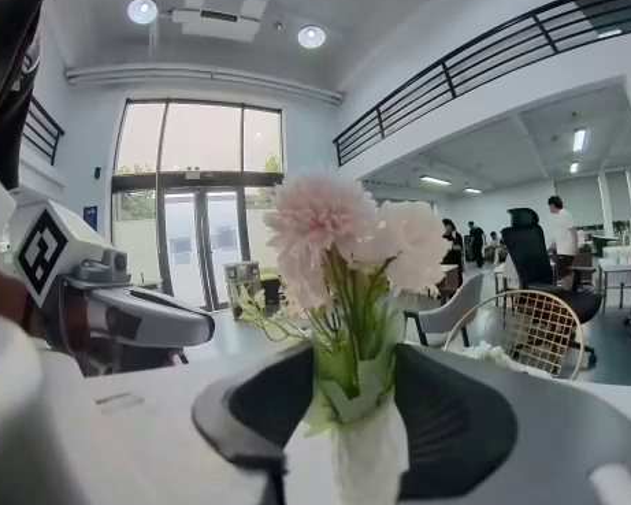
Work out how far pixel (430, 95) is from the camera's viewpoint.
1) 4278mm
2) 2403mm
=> 2
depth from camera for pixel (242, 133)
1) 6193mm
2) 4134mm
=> 2
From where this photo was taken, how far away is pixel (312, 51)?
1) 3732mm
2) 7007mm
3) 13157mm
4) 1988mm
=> 1
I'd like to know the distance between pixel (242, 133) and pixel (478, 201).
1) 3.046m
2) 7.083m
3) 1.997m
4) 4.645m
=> 2
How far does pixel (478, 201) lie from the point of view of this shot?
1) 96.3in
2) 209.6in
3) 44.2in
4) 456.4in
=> 2
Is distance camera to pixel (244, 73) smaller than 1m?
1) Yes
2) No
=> 2
